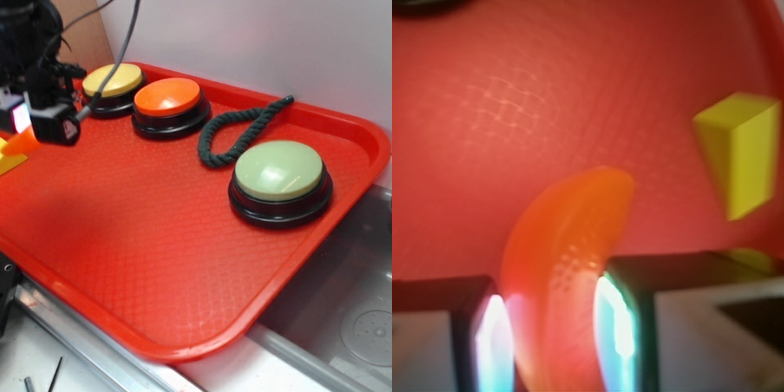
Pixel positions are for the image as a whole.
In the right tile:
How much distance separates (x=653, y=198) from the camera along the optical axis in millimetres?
141

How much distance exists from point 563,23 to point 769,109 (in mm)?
104

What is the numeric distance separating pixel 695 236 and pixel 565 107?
0.095m

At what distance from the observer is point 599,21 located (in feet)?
0.402

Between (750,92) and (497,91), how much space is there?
0.133 meters

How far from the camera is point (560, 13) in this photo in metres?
0.117

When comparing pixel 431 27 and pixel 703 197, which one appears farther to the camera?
pixel 703 197

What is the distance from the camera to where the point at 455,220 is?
111 mm

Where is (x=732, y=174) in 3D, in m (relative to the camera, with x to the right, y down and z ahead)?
(0.072, -0.011, 0.140)

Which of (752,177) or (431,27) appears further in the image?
(752,177)

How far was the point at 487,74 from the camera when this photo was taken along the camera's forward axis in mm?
112

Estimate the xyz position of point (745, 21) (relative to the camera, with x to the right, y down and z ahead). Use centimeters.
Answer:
(8.5, -9.3, 14.3)

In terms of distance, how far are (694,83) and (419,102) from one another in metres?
0.131

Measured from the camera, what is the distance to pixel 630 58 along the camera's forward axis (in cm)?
13.0

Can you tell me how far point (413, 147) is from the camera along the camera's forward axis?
0.340 ft

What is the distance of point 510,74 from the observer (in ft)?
0.376
